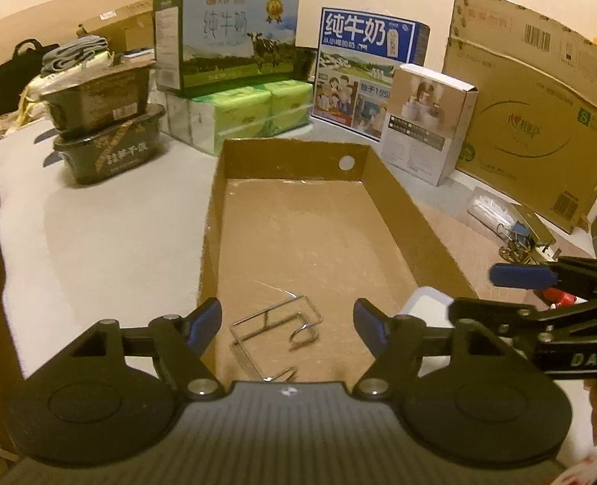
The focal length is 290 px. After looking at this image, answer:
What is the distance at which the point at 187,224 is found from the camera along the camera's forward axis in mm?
332

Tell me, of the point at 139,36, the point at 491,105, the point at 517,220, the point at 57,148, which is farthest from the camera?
the point at 139,36

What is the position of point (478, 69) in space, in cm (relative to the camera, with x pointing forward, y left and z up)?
(40.6, -34.8, 32.4)

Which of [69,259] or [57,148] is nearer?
[69,259]

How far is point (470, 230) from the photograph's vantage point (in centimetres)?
38.4

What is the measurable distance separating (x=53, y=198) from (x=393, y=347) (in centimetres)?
50.6

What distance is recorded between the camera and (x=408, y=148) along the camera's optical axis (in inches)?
18.53

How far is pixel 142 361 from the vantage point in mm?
196

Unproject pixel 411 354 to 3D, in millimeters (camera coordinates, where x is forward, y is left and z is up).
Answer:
(76, -33, -33)

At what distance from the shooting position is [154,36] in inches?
15.18

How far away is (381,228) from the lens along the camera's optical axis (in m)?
0.357

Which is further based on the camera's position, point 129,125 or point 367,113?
point 367,113

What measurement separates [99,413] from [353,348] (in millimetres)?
218

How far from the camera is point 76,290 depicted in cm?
23.7

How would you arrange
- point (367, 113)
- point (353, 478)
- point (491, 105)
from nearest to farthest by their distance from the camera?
1. point (353, 478)
2. point (491, 105)
3. point (367, 113)

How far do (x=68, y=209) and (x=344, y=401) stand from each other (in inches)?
17.44

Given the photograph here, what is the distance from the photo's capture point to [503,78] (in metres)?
0.380

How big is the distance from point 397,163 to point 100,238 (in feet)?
1.606

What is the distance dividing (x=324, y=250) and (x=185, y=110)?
34.7 cm

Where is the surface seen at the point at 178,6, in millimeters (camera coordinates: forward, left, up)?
(310, 181, 362)

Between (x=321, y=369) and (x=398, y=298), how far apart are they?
0.365 ft

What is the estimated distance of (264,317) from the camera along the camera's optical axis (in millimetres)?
249

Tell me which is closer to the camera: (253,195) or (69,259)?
(69,259)
